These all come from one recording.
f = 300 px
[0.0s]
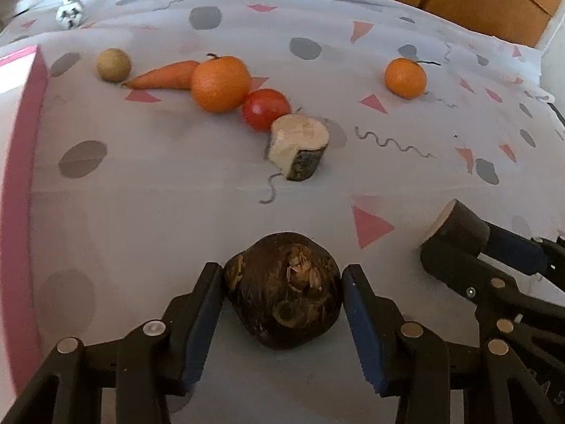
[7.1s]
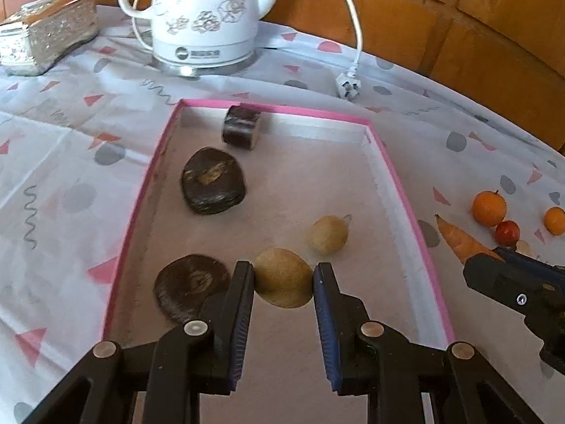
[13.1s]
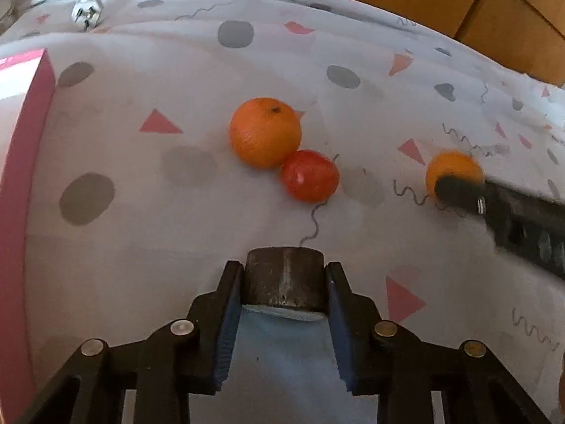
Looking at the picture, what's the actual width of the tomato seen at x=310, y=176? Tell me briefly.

Somewhere near 29 millimetres.

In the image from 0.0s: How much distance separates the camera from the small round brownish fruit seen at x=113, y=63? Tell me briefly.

About 177 millimetres from the camera.

